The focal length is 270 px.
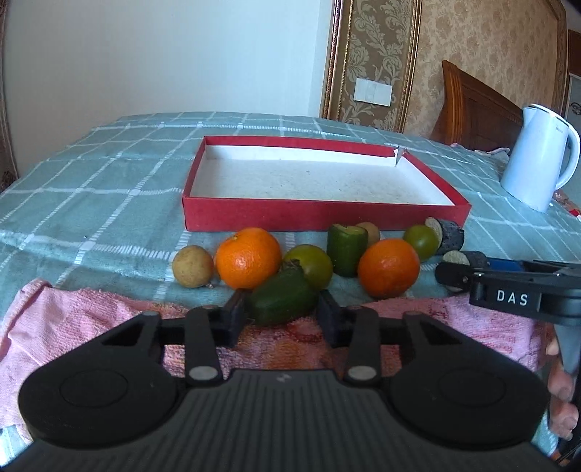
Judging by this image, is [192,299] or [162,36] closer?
[192,299]

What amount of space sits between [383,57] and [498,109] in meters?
0.94

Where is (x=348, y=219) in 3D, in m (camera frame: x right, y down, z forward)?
(0.058, -0.009, 0.238)

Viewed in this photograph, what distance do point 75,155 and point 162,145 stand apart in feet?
0.57

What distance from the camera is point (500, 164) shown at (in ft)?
2.34

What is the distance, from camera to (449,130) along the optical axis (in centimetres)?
100.7

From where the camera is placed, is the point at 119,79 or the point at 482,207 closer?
the point at 482,207

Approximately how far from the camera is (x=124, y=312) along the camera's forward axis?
13.2 centimetres

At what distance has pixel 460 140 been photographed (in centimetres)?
103.6

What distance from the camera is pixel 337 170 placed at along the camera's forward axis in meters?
0.37

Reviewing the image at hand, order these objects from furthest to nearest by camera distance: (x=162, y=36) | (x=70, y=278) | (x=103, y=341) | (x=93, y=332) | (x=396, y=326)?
(x=162, y=36) → (x=70, y=278) → (x=93, y=332) → (x=396, y=326) → (x=103, y=341)

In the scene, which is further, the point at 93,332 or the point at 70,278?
the point at 70,278

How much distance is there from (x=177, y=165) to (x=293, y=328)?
291mm

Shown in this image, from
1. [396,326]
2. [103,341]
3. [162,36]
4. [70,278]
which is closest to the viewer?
[103,341]

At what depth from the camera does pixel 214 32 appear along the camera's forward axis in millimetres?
702

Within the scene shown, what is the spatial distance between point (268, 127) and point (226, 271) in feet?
1.56

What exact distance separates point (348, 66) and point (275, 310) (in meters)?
0.95

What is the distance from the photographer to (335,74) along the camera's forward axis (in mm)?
815

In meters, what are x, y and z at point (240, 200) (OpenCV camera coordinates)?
(-0.033, -0.022, 0.211)

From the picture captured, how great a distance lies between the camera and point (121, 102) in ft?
2.41

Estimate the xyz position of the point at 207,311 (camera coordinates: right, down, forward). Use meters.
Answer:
(-0.029, 0.031, 0.098)

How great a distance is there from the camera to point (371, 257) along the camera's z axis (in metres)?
0.17

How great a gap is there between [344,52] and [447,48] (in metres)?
0.65
